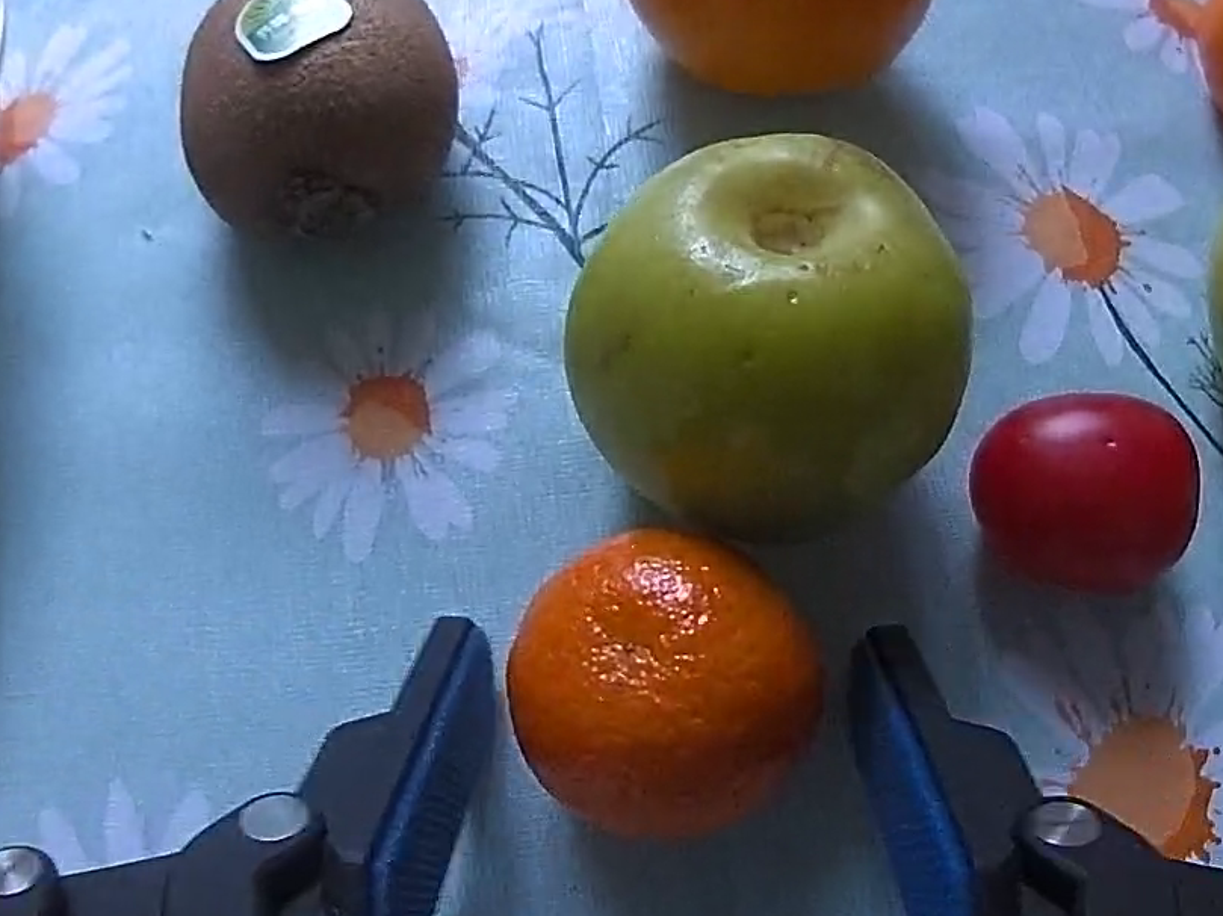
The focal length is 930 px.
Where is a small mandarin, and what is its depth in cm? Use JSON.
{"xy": [665, 683], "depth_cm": 9.6}
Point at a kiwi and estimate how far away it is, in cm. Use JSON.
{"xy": [318, 94], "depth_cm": 13.0}
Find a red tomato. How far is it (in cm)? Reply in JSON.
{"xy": [1084, 490], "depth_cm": 11.8}
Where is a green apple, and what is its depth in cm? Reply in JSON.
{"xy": [770, 328], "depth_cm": 10.1}
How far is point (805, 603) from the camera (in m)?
0.133
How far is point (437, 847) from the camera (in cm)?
8.9
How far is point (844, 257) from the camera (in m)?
0.105
